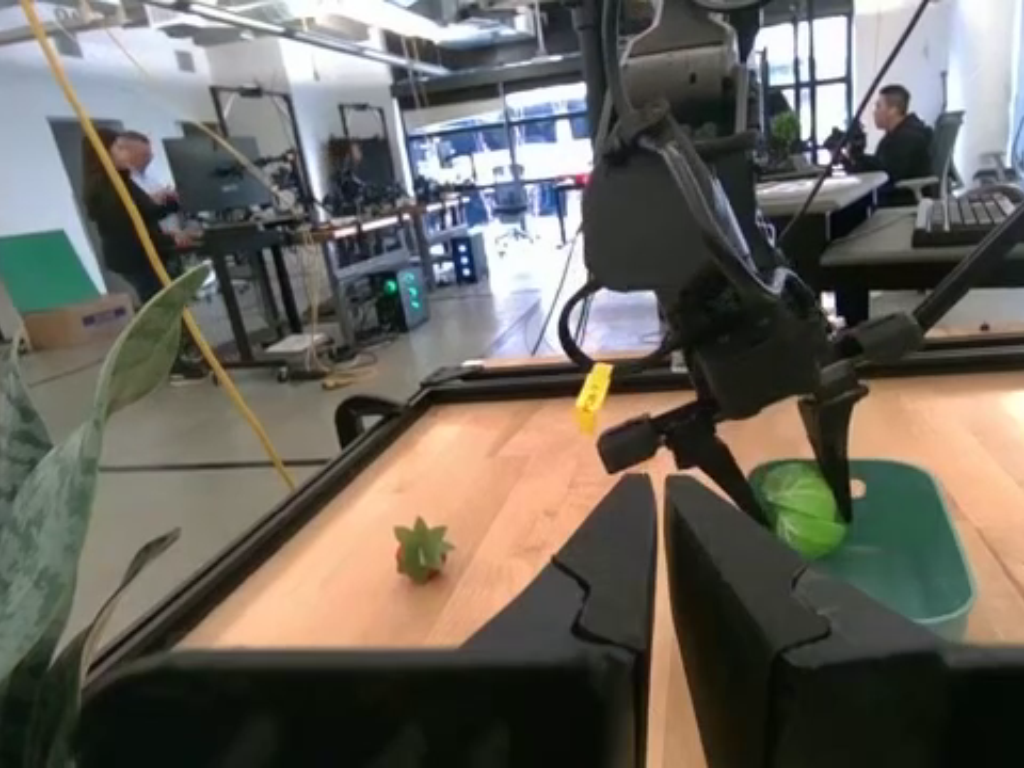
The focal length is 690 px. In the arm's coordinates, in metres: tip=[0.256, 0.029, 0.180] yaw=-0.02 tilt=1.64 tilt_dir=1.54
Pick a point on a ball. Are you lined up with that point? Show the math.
Ball: pixel (803, 508)
Spot straight below the gripper: below the picture
Offset right in the picture ≈ 0.085 m
Offset up in the picture ≈ 0.241 m
Picture right, in the arm's axes = (cos(yaw), sin(yaw)) = (cos(-0.02), sin(-0.02)) = (1.000, -0.020)
Picture up, in the arm's axes = (-sin(yaw), cos(yaw)) = (0.020, 1.000)
Move = offset right × picture right + offset up × picture up = 0.085 × (1.000, -0.020) + 0.241 × (0.020, 1.000) = (0.090, 0.239) m
Goal = tip + move = (0.256, 0.029) + (0.090, 0.239) = (0.346, 0.268) m
Length of the move = √(0.090² + 0.239²) = 0.255 m
Lined up (within 0.02 m)? 0.255 ≥ 0.02, so no
